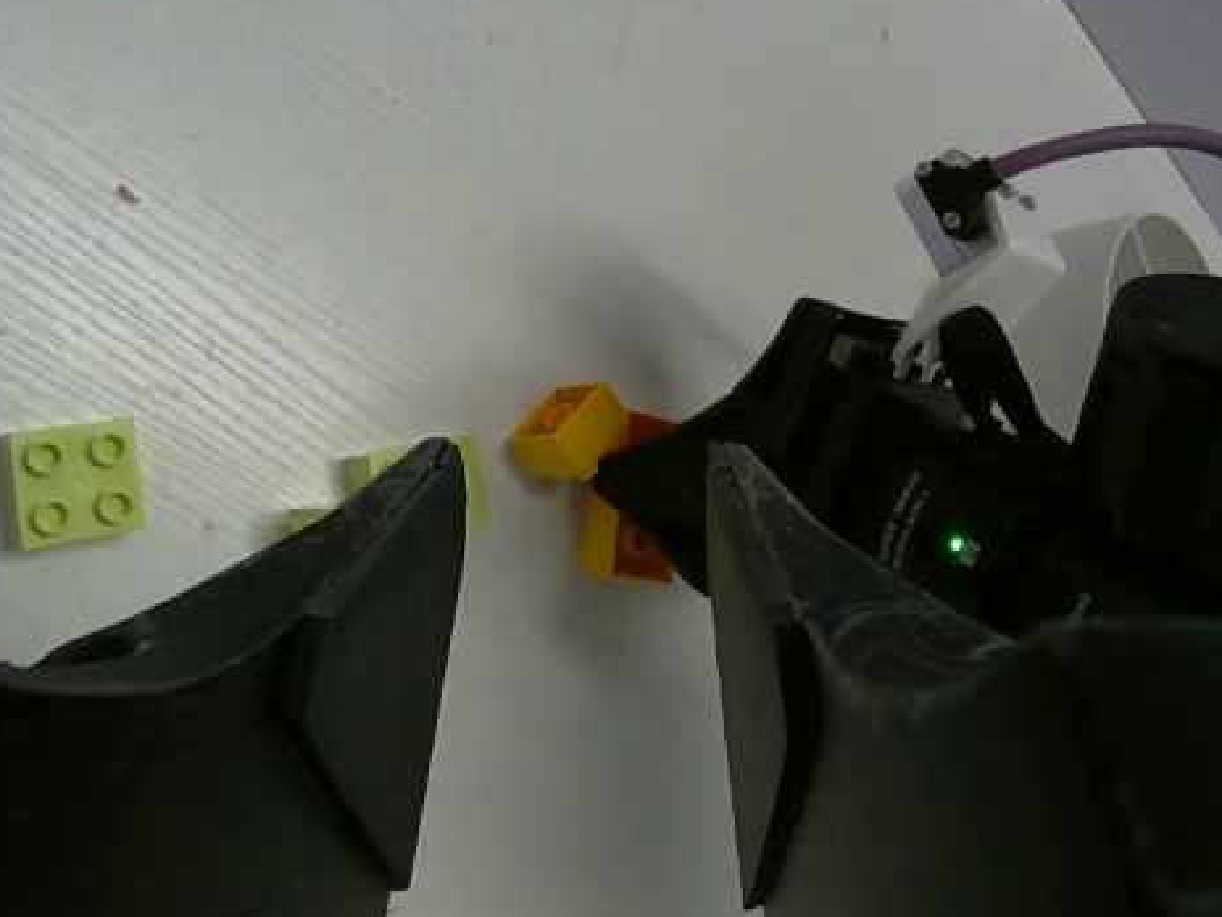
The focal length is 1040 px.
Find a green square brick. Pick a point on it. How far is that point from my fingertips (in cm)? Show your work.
Where the fingertips would meet: pixel (582, 466), depth ≈ 14.9 cm
Green square brick: pixel (75, 478), depth ≈ 27.8 cm
Forward = object depth - fingertip depth = 27.8 - 14.9 = 12.9 cm
Right of the fingertips ≈ -14.2 cm
Down from the fingertips ≈ 1.8 cm
Total distance = sqrt(forward^2 + right^2 + down^2) = sqrt(12.9^2 + (-14.2)^2 + 1.8^2) = 19.3 cm
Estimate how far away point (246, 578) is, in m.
0.09
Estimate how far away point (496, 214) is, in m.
0.40
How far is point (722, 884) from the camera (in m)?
0.43
